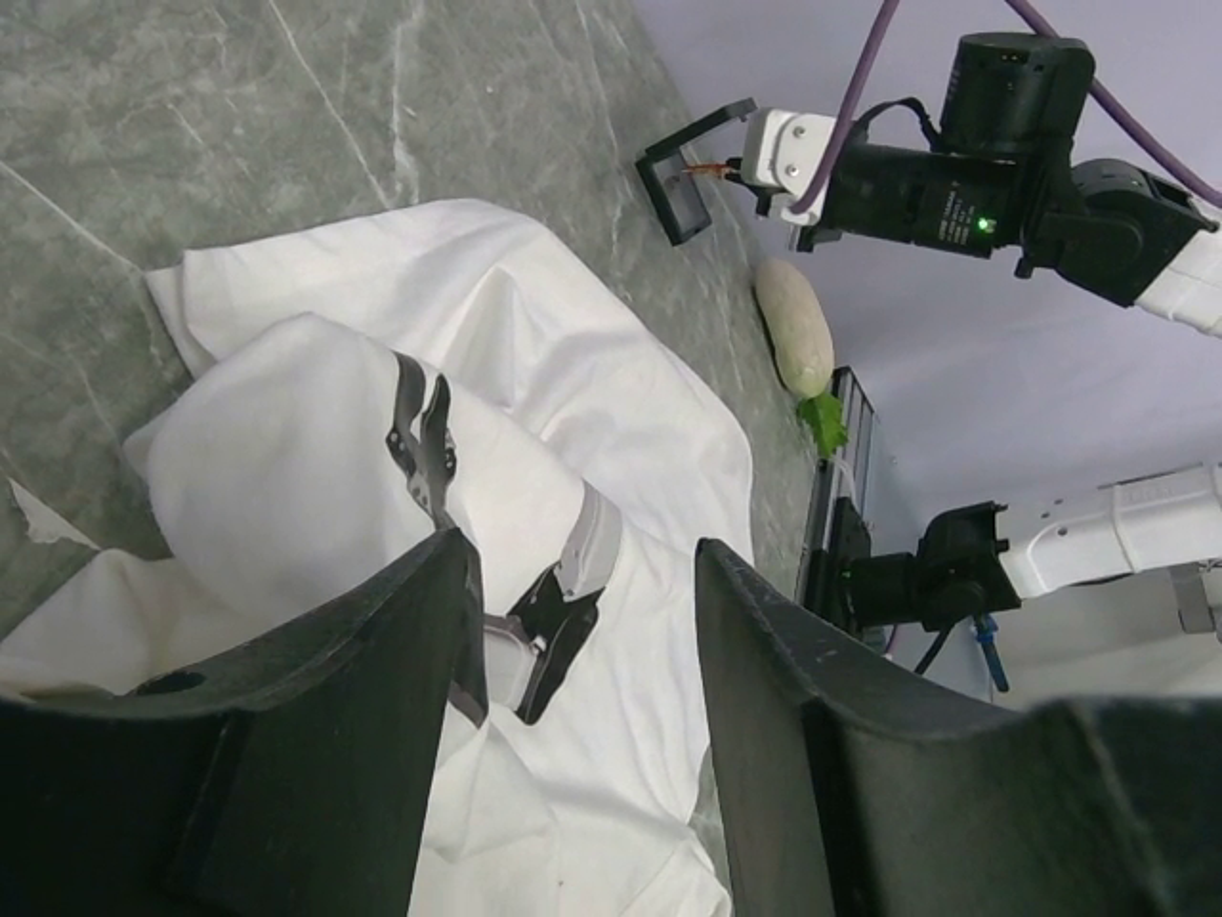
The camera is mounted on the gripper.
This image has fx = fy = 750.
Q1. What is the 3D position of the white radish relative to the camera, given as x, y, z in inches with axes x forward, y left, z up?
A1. (26.2, -6.7, 4.6)

